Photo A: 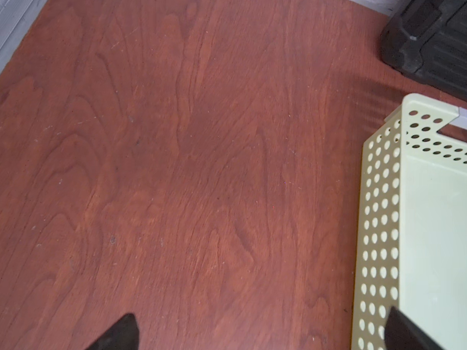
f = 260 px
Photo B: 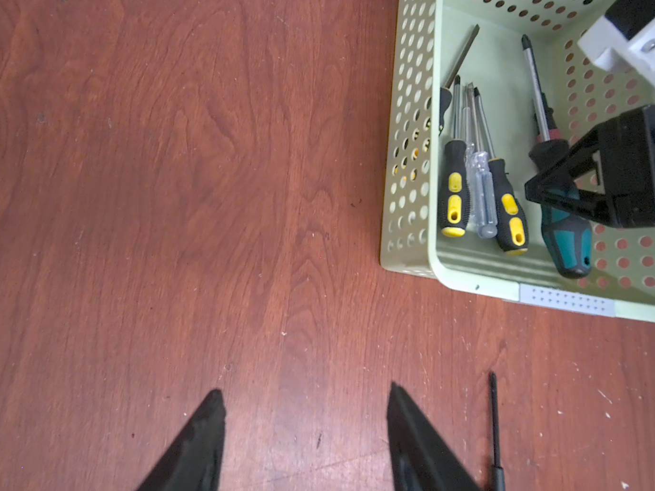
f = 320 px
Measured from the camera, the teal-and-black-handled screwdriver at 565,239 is 27 centimeters away.
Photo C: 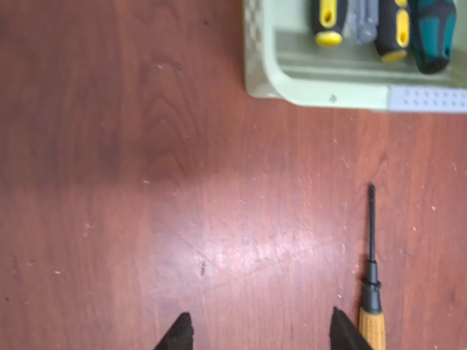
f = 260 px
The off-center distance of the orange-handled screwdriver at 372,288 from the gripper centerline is 9 centimeters to the right.
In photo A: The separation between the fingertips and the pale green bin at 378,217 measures 20 centimeters.
